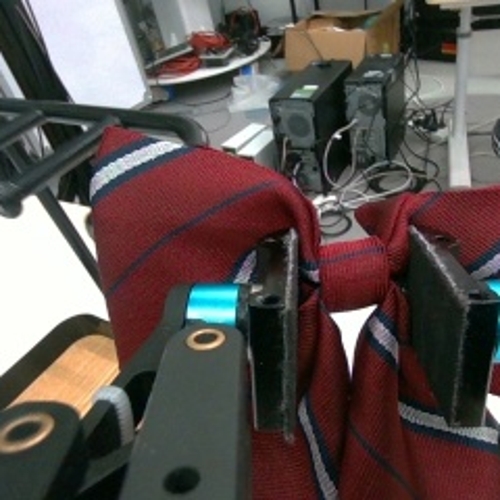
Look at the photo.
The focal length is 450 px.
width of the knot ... 0.6 inches
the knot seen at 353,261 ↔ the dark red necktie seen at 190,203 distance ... 1.5 inches
